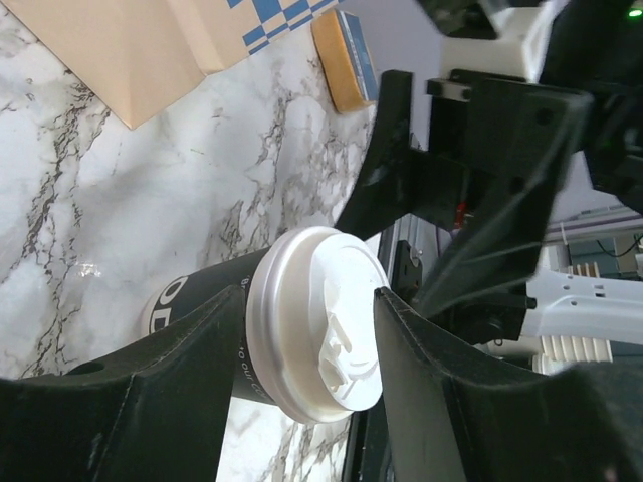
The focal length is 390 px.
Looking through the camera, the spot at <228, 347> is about 0.126m away.
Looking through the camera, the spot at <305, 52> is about 0.417m away.
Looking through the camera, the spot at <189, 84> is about 0.197m away.
